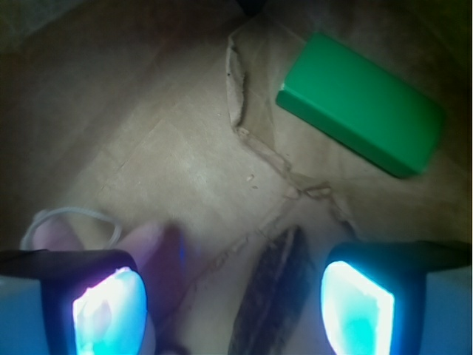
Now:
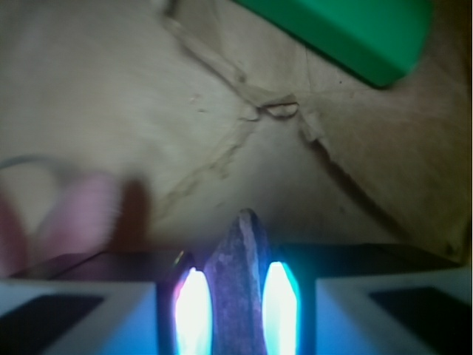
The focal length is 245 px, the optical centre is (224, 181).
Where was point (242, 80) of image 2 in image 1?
[288, 170]
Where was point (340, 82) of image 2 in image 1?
[365, 171]
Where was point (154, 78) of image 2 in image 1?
[220, 160]
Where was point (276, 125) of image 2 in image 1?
[312, 203]
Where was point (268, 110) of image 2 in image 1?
[307, 192]
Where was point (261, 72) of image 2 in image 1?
[302, 162]
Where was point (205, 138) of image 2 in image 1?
[256, 209]
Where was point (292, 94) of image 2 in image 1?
[327, 181]
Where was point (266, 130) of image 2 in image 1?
[304, 206]
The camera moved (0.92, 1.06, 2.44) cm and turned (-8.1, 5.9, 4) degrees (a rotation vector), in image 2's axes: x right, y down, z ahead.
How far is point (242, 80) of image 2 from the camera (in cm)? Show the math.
In image 1: (288, 170)
Lens distortion: small
Corrected for the turn = (288, 170) rotated by (8.1, -5.9, -4) degrees = (260, 132)
Parallax in y = 132 - 80 = 52 px
Pixels from centre = 132 - 181 = -49 px
Depth = (focal length · move down - pixels from centre · move ahead) / parallax = (245 · 1.06 - (-49) · 2.44) / 52 = (259.7 - (-119.56)) / 52 = 379.26 / 52 = 7.3 cm
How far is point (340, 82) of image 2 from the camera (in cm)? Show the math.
In image 1: (365, 171)
Lens distortion: small
Corrected for the turn = (365, 171) rotated by (8.1, -5.9, -4) degrees = (333, 129)
Parallax in y = 129 - 82 = 47 px
Pixels from centre = 129 - 181 = -52 px
Depth = (focal length · move down - pixels from centre · move ahead) / parallax = (245 · 1.06 - (-52) · 2.44) / 47 = (259.7 - (-126.88)) / 47 = 386.58 / 47 = 8.2 cm
